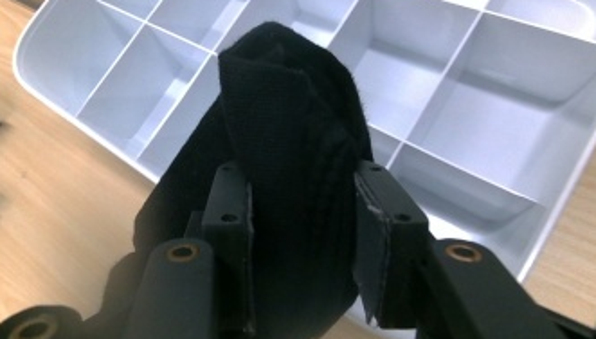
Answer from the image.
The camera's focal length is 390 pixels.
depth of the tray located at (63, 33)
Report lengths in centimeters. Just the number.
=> 26.3
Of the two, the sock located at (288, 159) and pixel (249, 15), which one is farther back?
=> pixel (249, 15)
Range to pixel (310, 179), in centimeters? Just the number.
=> 9.0
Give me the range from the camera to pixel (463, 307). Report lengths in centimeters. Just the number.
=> 5.8
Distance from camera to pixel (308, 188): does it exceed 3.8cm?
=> yes
